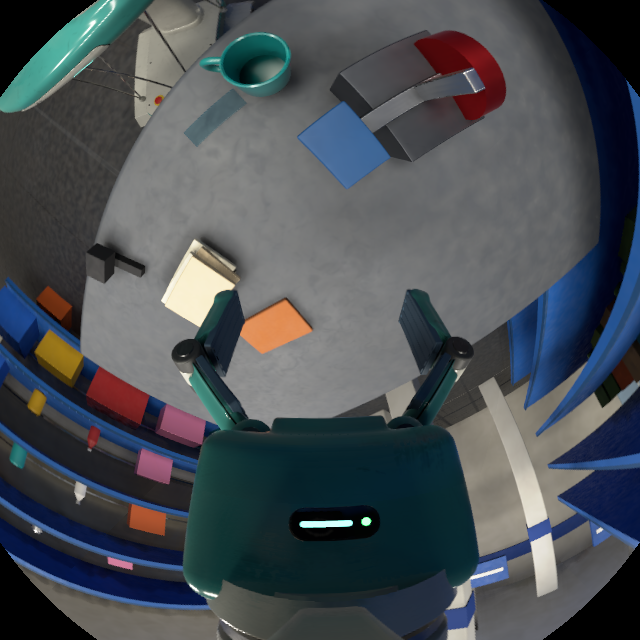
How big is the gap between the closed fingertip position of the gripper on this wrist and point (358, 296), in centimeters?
32.4

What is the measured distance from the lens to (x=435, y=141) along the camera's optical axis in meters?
0.19

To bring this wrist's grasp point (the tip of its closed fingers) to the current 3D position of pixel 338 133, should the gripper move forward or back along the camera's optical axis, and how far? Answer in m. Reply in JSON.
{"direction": "forward", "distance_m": 0.023}

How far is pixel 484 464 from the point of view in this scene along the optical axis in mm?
2826

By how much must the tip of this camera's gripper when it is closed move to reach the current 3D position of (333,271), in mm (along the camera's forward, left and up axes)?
(272, -22, 77)

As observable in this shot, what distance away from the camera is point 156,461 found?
1292mm

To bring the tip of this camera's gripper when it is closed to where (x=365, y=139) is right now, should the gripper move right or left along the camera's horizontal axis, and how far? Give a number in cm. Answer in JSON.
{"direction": "right", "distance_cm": 3.9}

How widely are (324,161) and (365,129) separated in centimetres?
4.9

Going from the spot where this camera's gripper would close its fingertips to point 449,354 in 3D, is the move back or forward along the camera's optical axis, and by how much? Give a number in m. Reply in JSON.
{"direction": "back", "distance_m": 0.045}

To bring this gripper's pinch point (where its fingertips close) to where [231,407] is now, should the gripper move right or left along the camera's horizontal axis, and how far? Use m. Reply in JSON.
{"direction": "left", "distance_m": 0.032}

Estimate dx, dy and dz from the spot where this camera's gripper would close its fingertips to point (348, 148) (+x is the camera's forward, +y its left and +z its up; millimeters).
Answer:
(33, -24, 143)

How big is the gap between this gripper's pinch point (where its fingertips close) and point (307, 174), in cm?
25.3

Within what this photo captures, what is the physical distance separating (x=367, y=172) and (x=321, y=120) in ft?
0.21

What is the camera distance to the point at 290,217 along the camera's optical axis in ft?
1.10

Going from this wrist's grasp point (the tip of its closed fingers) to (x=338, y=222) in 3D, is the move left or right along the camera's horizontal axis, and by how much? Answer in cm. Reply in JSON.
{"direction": "right", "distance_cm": 2.8}

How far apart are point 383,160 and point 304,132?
76 mm

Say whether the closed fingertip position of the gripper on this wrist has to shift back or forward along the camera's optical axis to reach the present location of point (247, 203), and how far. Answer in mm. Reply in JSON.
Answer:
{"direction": "forward", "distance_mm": 176}

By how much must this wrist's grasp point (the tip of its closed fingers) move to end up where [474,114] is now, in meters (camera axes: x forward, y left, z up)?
(0.007, -0.165, 0.212)

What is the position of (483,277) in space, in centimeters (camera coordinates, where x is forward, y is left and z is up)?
(43.4, -36.7, 9.6)

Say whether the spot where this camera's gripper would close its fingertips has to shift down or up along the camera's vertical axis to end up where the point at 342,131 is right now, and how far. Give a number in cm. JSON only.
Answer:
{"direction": "up", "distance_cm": 15.5}
